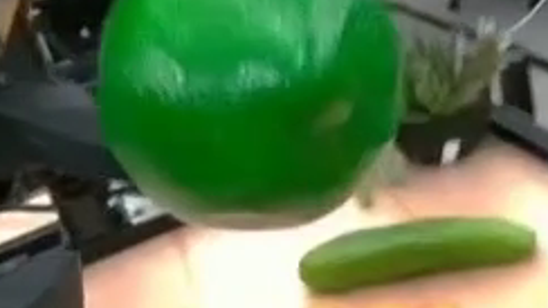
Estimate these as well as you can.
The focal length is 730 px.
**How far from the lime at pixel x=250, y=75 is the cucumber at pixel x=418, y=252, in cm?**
approximately 40.2 cm

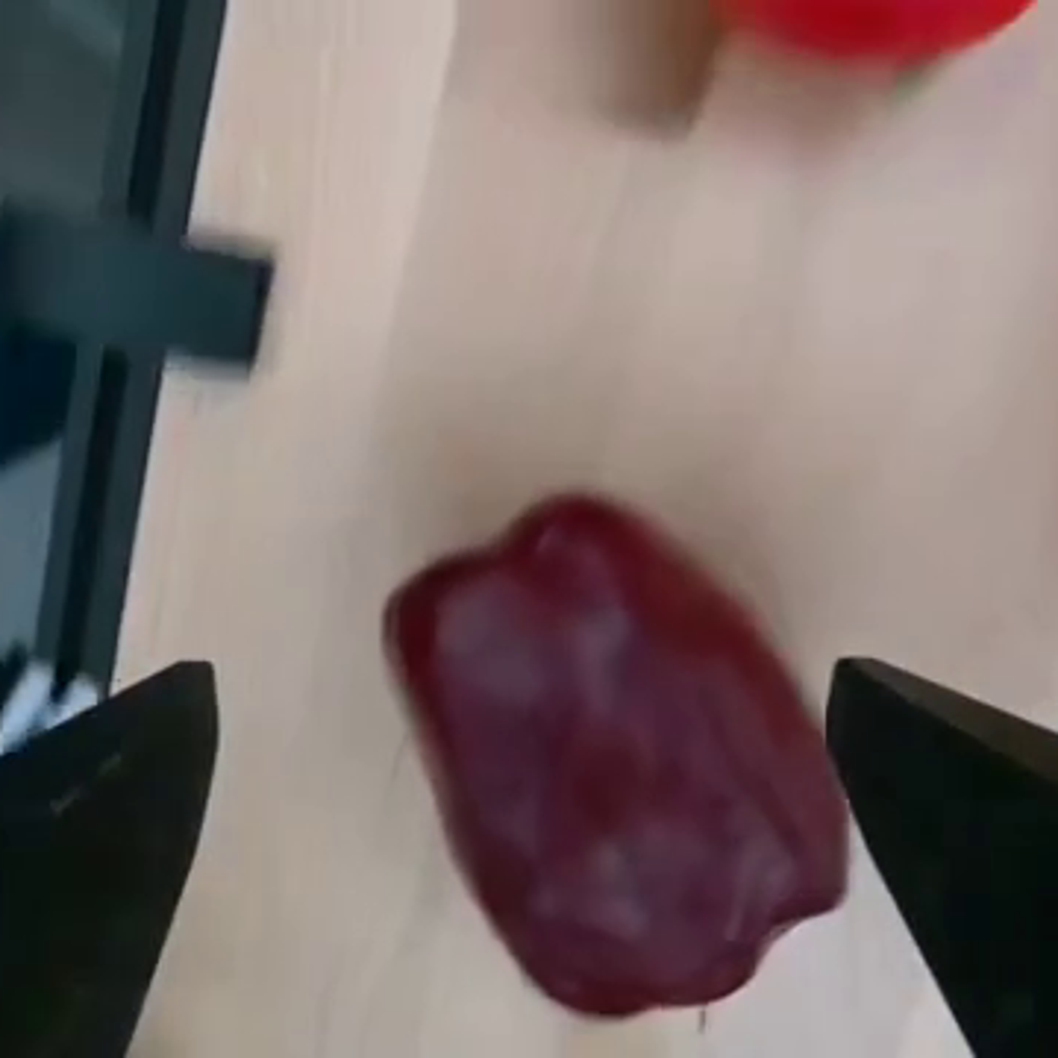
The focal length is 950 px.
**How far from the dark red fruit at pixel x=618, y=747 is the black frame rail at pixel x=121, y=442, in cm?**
approximately 12.2 cm

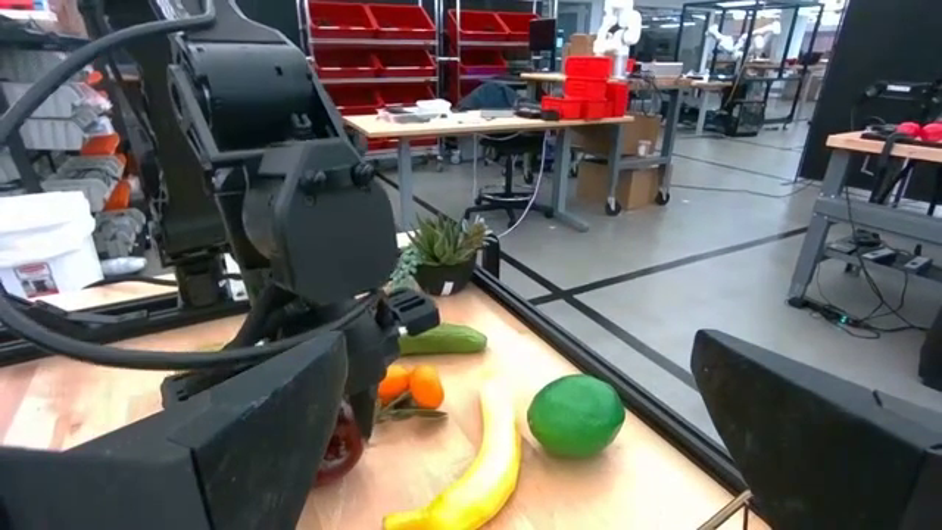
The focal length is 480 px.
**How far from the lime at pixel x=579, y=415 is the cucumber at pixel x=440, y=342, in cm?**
approximately 20.2 cm

